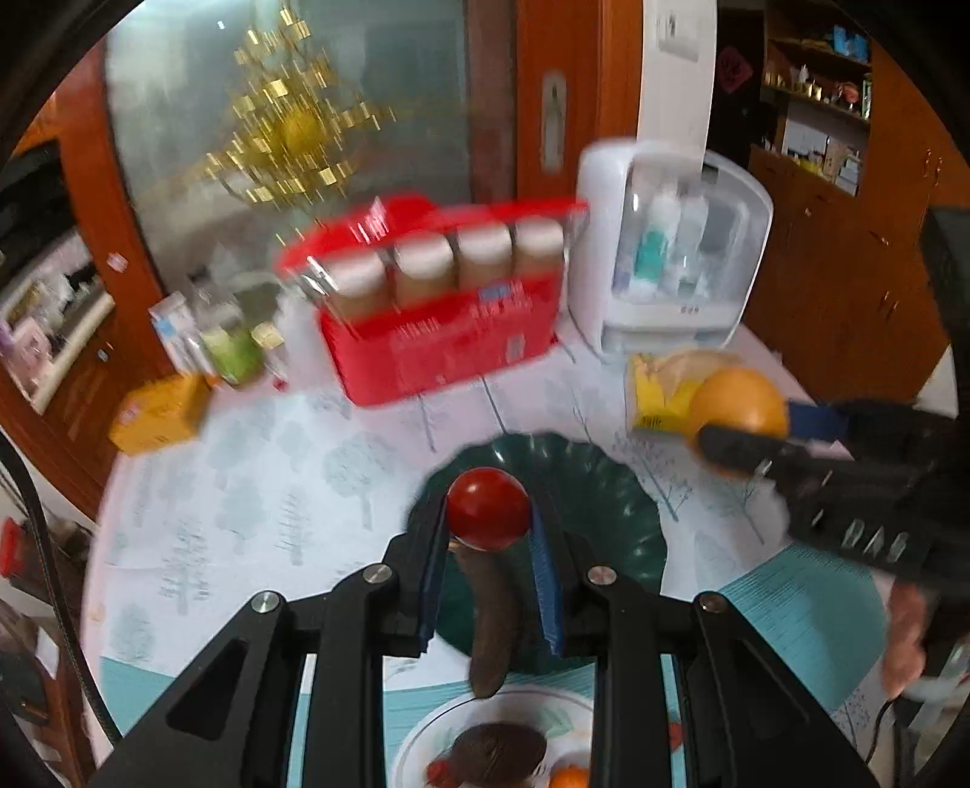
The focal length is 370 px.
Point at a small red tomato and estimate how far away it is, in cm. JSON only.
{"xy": [488, 508], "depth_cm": 11.1}
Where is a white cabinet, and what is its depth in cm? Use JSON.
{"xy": [673, 255], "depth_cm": 42.8}
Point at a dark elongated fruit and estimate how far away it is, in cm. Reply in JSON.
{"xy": [491, 631], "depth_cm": 24.3}
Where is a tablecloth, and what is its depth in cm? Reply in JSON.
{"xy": [243, 473], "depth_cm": 38.9}
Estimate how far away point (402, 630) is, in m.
0.068
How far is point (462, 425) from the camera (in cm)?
43.5
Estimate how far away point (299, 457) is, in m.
0.406
